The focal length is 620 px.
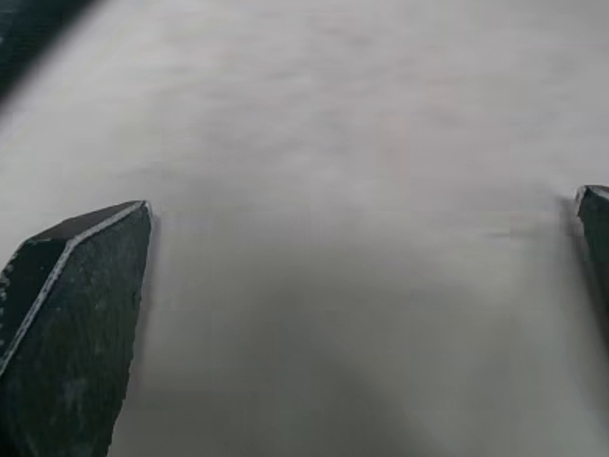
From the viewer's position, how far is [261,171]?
0.111 m

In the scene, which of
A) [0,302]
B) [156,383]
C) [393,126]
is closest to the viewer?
[0,302]

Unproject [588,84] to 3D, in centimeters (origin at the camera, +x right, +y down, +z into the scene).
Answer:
(5.5, -2.8, 11.6)

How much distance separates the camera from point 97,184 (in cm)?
10.9

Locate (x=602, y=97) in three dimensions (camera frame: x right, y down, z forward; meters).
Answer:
(0.057, -0.025, 0.114)

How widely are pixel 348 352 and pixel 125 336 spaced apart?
3.3 centimetres

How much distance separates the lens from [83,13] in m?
0.132

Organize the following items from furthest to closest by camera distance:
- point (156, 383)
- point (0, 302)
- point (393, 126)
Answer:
point (393, 126) > point (156, 383) > point (0, 302)

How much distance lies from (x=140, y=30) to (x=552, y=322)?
99 millimetres

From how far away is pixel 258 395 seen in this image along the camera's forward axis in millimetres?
92

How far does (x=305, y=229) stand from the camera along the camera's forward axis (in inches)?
4.14

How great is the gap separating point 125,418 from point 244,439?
0.017m

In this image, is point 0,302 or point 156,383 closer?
point 0,302

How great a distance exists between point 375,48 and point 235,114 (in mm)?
32

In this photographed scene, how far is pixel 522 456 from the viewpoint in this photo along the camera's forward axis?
86 mm

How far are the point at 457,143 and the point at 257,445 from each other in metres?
0.062

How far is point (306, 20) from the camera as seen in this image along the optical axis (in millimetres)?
130

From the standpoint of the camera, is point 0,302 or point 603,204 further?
point 603,204

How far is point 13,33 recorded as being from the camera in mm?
120

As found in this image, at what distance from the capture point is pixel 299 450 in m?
0.088

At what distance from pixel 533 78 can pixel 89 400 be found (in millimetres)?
96

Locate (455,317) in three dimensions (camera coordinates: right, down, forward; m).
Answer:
(0.024, 0.014, 0.097)
